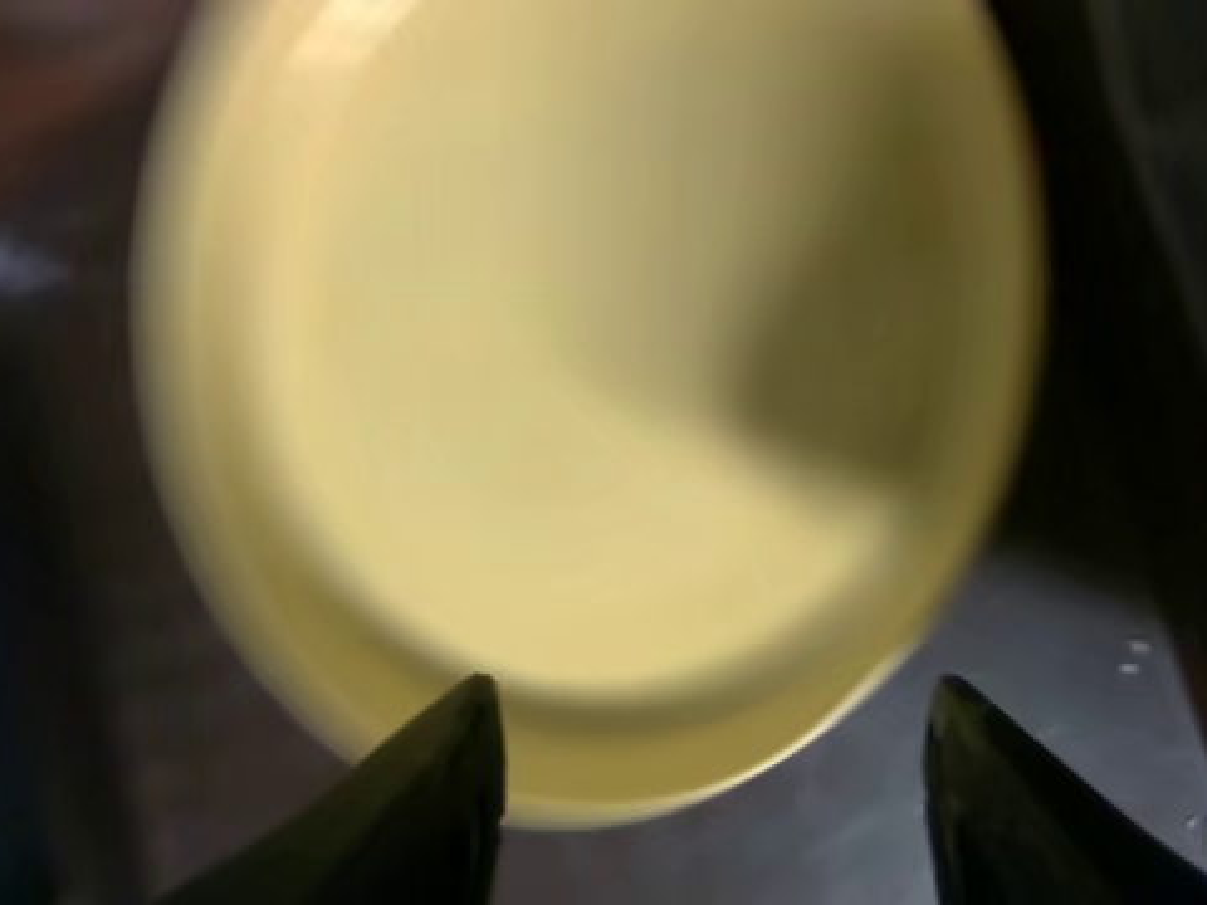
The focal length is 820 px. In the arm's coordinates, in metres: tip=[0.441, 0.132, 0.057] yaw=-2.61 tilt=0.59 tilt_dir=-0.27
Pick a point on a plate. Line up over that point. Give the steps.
Plate: pixel (592, 255)
Where the gripper would land: (831, 644)
Offset right in the image ≈ -0.052 m
Offset up in the image ≈ 0.073 m
Image right, in the arm's axes = (cos(yaw), sin(yaw)) = (cos(-2.61), sin(-2.61)) = (-0.862, -0.507)
Image up, in the arm's axes = (-sin(yaw), cos(yaw)) = (0.507, -0.862)
Move = offset right × image right + offset up × image up = -0.052 × (-0.862, -0.507) + 0.073 × (0.507, -0.862) = (0.082, -0.037) m
Goal = tip + move = (0.441, 0.132) + (0.082, -0.037) = (0.523, 0.095) m
Distance to move = √(0.082² + (-0.037)²) = 0.090 m
Lined up before the move (within 0.02 m)? 0.090 ≥ 0.02, so no
